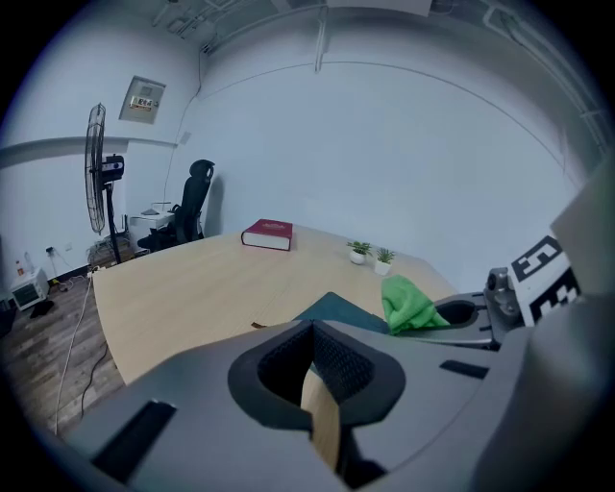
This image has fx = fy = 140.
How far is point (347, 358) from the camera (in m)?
0.062
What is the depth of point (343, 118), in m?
0.774
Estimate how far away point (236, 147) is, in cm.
108.4
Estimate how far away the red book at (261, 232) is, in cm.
49.6
